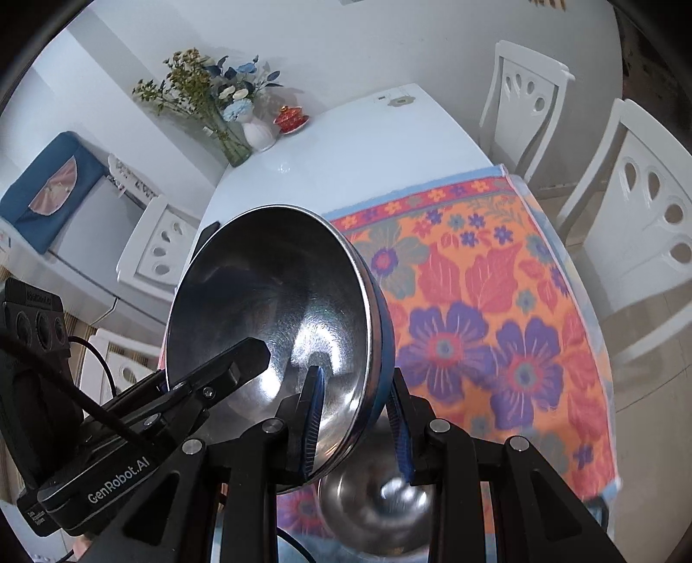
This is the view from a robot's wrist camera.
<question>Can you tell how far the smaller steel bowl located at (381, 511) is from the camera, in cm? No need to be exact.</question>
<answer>18</answer>
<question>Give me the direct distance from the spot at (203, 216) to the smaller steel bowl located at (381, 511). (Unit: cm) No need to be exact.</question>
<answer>89</answer>
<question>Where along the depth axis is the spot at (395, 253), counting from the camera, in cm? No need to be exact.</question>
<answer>36</answer>
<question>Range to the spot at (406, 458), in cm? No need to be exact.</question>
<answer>7</answer>
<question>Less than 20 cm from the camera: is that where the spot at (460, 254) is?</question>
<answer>no</answer>
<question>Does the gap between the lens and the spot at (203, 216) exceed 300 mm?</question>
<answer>yes</answer>
